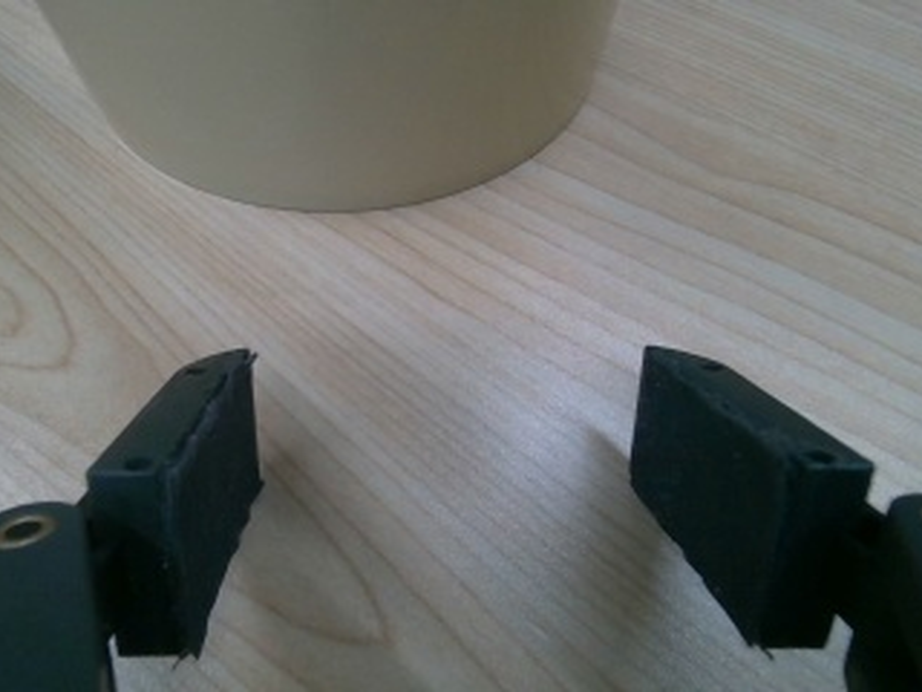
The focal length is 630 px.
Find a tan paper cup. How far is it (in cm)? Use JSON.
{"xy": [303, 105], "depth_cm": 11.2}
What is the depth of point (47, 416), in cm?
11.1
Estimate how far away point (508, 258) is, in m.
0.129
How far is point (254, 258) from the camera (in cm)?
12.9
